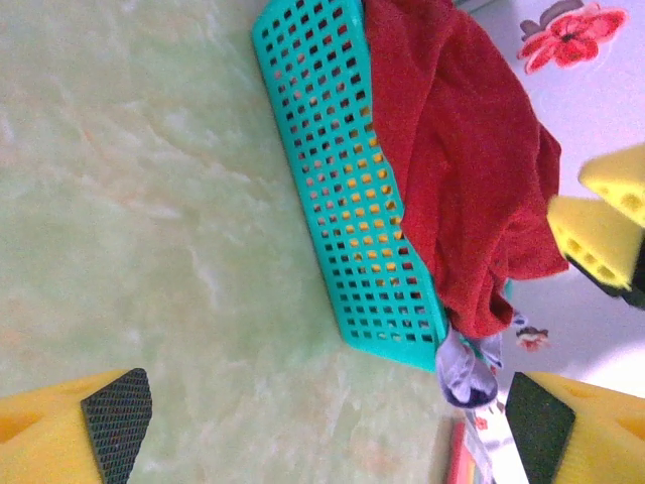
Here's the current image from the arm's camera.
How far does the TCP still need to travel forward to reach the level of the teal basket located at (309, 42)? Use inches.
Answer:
9.1 inches from the fingertips.
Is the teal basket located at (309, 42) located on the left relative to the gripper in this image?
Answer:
Yes
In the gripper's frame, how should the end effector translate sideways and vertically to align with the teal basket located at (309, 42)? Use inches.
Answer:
Move the gripper 0.6 inches left and 2.4 inches up.
